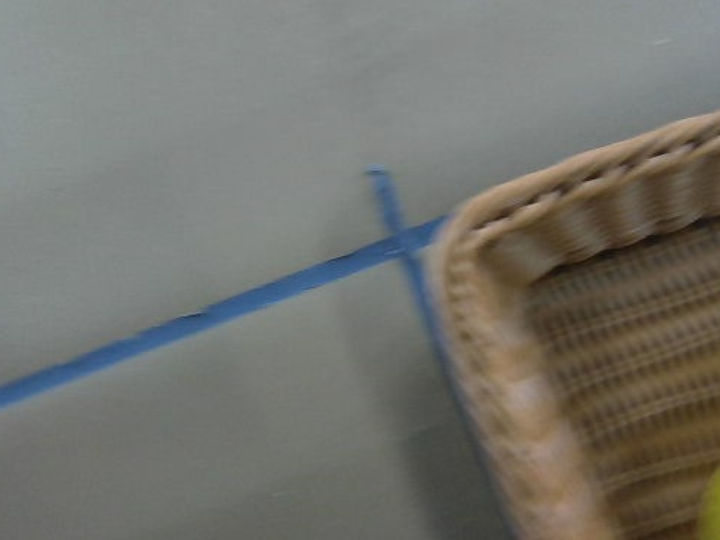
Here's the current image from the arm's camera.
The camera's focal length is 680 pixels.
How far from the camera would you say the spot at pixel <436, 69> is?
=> around 31.4 centimeters
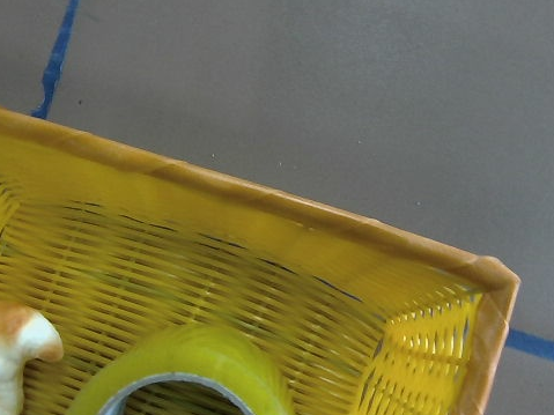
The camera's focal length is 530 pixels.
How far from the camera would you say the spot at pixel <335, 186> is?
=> around 29.9 centimeters
